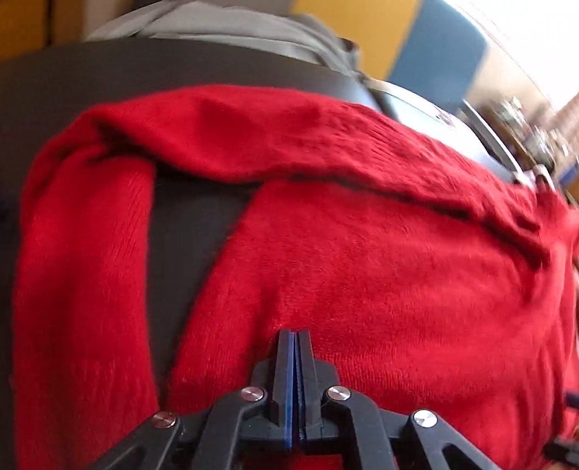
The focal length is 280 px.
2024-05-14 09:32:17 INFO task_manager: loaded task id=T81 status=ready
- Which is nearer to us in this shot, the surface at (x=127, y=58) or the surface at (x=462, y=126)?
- The surface at (x=127, y=58).
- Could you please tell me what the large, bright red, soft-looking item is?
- It is a piece of soft red fabric, possibly a garment or a blanket.
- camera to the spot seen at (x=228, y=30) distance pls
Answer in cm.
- 54.2 cm.
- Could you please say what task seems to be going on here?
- Handling or folding cloth
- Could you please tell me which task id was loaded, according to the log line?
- T81
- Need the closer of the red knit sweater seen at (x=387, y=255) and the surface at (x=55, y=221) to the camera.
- The surface at (x=55, y=221).
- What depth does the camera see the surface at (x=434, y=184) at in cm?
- 22.8 cm.
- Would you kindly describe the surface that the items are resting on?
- A dark, black surface
